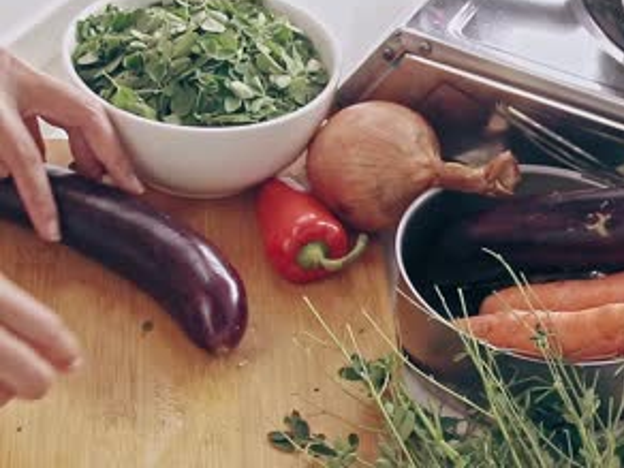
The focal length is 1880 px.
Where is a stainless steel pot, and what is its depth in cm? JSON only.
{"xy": [447, 340], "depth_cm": 97.8}
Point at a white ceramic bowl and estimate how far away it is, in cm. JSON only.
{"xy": [214, 146], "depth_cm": 106.0}
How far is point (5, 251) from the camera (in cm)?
106.9
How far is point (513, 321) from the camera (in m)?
0.983
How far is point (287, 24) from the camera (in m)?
1.129
